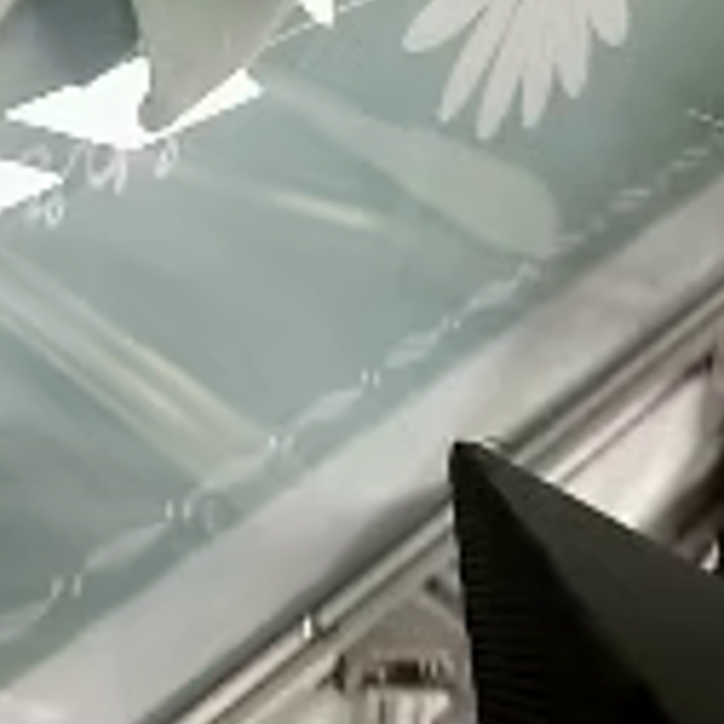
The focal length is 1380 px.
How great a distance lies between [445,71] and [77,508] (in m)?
0.138

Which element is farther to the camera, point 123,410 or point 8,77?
point 123,410

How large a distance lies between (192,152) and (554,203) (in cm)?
15.7

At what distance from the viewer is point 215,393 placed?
32.9 centimetres

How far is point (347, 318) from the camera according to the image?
0.358 metres

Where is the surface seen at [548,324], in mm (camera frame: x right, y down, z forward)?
(59, -12, 447)

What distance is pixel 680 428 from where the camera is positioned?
573 mm

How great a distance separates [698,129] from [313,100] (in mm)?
199

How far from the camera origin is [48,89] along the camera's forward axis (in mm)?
248

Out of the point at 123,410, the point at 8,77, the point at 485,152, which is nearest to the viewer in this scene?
the point at 8,77

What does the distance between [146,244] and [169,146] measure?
2.2 cm

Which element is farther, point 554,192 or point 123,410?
point 554,192

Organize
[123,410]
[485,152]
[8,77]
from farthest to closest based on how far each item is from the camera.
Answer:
1. [485,152]
2. [123,410]
3. [8,77]

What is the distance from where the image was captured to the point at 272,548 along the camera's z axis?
1.253ft

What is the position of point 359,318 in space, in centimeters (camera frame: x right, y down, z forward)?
(-0.1, -1.1, 36.2)

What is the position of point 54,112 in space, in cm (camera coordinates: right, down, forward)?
(-5.7, -4.7, 25.2)

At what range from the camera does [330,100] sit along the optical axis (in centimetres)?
31.2

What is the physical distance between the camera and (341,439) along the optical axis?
0.383 metres

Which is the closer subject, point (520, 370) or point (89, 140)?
point (89, 140)

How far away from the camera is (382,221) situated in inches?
13.74

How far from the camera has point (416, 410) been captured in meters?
0.407

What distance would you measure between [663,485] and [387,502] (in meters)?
0.211

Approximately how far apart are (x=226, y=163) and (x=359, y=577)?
172mm
